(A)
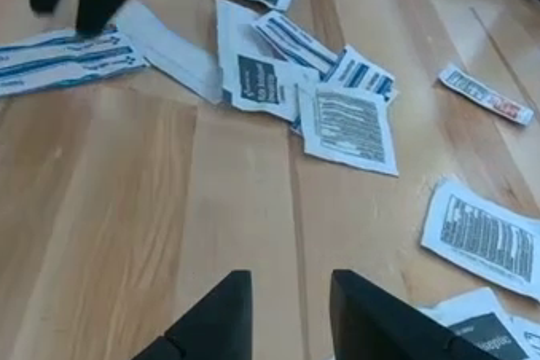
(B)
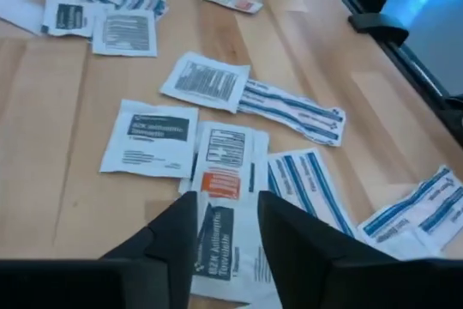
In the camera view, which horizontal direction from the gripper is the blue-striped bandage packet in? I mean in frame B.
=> right
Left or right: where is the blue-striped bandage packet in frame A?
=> left
